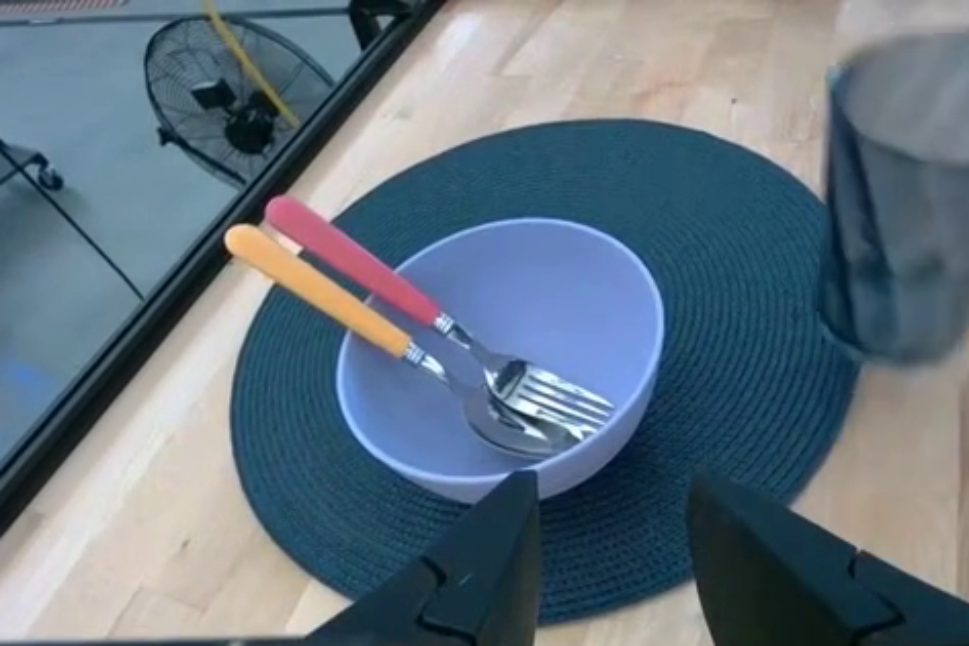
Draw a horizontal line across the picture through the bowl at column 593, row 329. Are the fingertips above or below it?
below

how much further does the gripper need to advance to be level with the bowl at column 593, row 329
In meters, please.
0.221

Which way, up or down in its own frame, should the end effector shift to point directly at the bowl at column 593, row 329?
down

